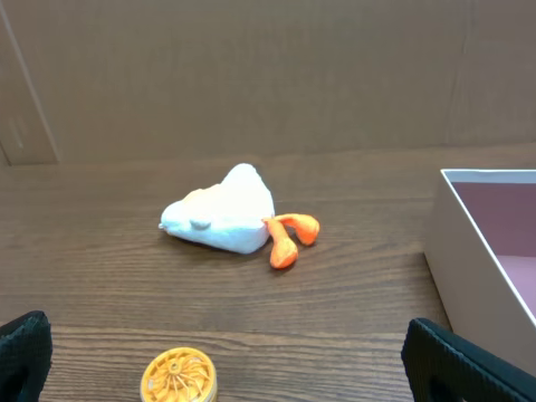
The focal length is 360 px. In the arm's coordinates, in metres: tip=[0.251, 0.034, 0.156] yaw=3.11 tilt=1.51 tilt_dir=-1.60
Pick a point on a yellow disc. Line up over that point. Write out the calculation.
Yellow disc: pixel (179, 377)
Going straight down, the gripper lands: below the image
Offset right in the image ~ -0.047 m
Offset up in the image ~ 0.086 m
Image right, in the arm's axes = (cos(yaw), sin(yaw)) = (cos(3.11), sin(3.11)) = (-1.000, 0.032)
Image up, in the arm's axes = (-sin(yaw), cos(yaw)) = (-0.032, -1.000)
Move = offset right * image right + offset up * image up = -0.047 * (-1.000, 0.032) + 0.086 * (-0.032, -1.000) = (0.044, -0.088) m
New position = tip + move = (0.251, 0.034) + (0.044, -0.088) = (0.295, -0.054) m
Length of the move = sqrt(0.044**2 + (-0.088)**2) = 0.098 m
Lined up already (within 0.02 m)? 0.098 >= 0.02, so no
